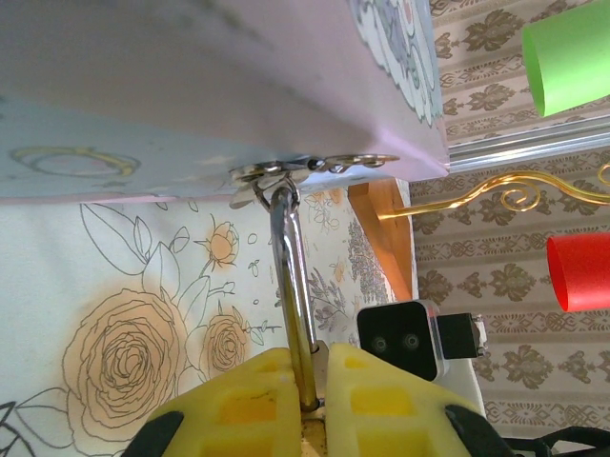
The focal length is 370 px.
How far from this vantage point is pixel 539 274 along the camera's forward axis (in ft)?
2.110

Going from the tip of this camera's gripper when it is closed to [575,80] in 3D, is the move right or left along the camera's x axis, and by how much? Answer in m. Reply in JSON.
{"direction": "right", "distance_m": 0.218}

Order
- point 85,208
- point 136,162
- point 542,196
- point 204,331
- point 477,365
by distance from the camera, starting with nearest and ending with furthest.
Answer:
point 136,162 < point 85,208 < point 204,331 < point 477,365 < point 542,196

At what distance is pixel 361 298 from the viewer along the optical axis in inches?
12.36

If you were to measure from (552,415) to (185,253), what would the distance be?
67.9 centimetres

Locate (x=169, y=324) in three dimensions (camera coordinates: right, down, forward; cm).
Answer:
(-4.3, 2.9, 11.3)

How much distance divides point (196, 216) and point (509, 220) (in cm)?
69.7

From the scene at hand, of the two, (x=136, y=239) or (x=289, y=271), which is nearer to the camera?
(x=289, y=271)

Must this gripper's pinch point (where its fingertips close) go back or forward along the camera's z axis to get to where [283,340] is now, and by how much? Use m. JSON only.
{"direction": "forward", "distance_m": 0.085}

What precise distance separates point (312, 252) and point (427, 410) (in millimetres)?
167

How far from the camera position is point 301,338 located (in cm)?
7.8

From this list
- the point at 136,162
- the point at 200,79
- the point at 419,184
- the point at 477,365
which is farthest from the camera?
the point at 419,184

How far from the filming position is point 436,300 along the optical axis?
0.698 m

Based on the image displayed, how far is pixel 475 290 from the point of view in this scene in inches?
26.67

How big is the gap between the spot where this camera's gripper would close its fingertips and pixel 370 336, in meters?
0.117

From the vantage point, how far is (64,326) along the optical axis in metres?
0.084

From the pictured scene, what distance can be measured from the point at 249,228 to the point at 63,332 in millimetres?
88

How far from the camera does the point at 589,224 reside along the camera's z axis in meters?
0.638

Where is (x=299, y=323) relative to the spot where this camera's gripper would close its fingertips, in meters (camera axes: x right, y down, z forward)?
(-0.004, -0.015, -0.017)

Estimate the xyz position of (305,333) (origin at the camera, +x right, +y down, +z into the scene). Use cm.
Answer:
(-0.1, 2.2, 7.8)

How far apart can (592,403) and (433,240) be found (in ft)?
1.159

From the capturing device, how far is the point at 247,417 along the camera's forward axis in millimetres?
70

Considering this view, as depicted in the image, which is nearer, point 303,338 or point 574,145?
point 303,338

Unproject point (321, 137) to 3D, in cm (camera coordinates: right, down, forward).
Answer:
(0.2, -1.6, 6.5)

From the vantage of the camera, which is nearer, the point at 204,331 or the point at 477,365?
the point at 204,331

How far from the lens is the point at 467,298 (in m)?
0.678

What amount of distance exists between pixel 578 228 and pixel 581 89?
1.403 feet
